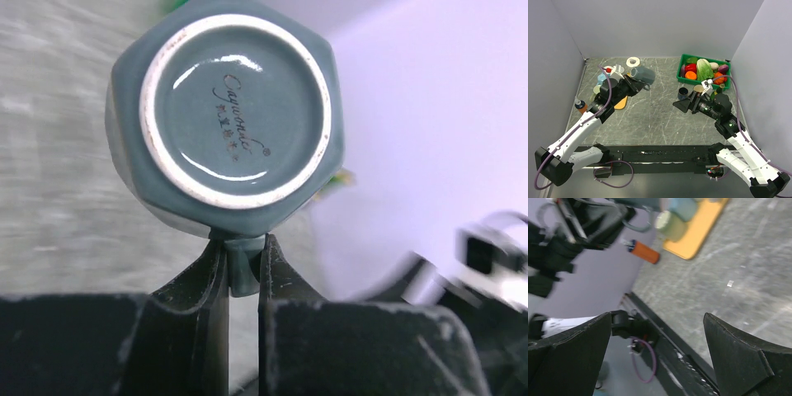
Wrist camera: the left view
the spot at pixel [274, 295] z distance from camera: 7.7 cm
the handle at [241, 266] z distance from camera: 10.0 cm
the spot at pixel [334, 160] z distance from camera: 10.3 cm
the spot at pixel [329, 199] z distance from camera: 83.9 cm
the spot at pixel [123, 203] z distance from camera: 42.9 cm
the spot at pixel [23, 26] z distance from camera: 38.0 cm
